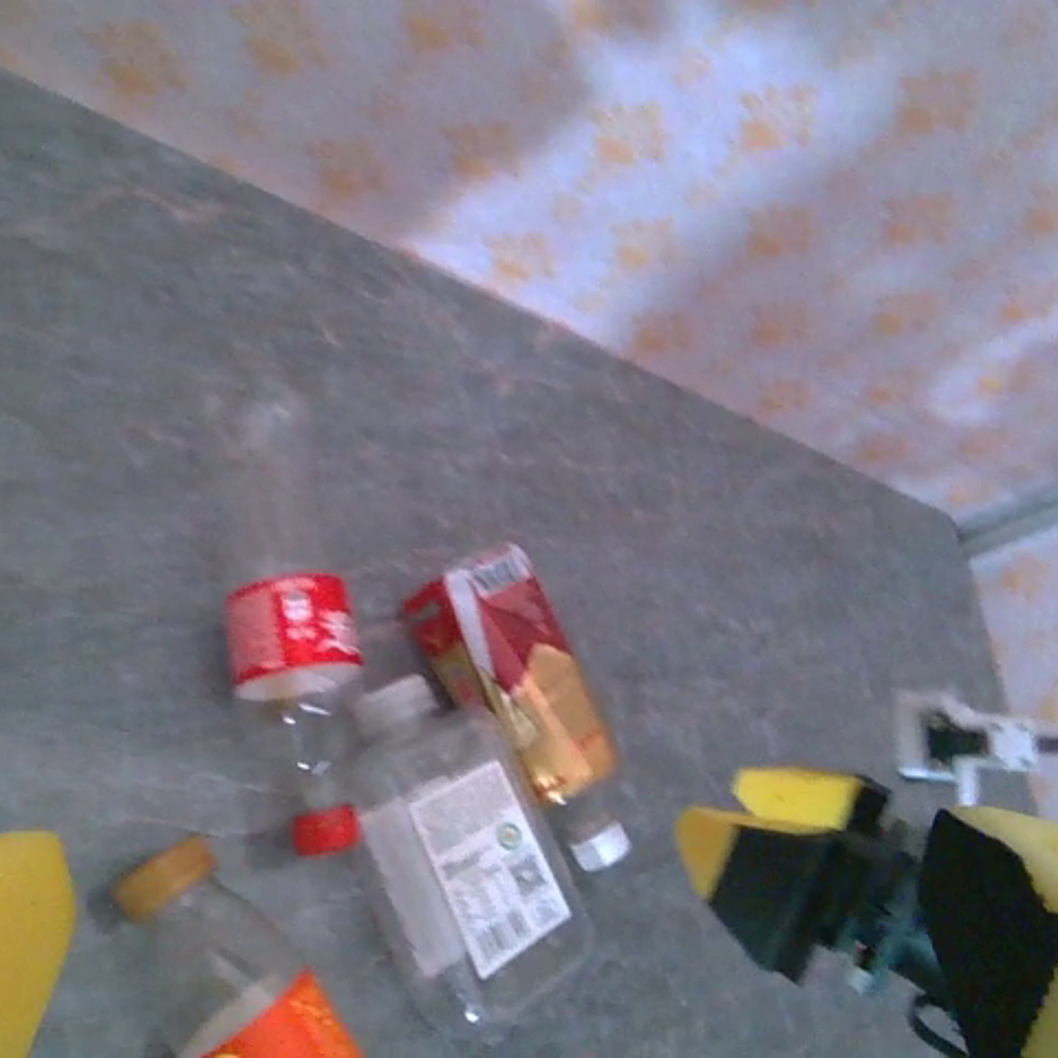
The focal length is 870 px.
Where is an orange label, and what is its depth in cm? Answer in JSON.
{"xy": [303, 1026], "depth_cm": 33.6}
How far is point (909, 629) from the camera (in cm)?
80.3
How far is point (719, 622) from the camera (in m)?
0.661
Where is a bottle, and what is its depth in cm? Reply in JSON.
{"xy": [234, 990], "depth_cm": 34.2}
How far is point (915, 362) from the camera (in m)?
0.739
